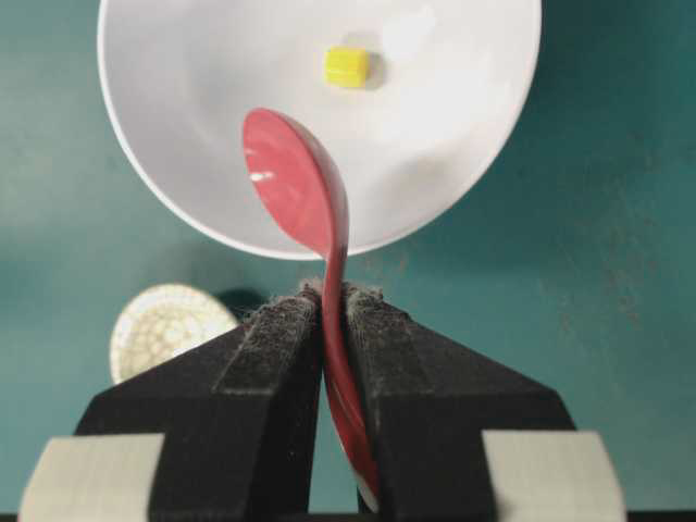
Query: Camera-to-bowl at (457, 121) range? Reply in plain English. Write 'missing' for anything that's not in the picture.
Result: The depth is 9.8 in.
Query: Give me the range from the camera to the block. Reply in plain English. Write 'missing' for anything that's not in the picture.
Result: Roughly 10.4 in.
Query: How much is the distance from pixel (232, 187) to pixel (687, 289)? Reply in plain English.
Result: Straight line: 6.9 in.
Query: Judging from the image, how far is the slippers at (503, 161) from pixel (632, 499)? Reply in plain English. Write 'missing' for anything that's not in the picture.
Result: missing
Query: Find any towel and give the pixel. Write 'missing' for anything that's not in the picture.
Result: missing
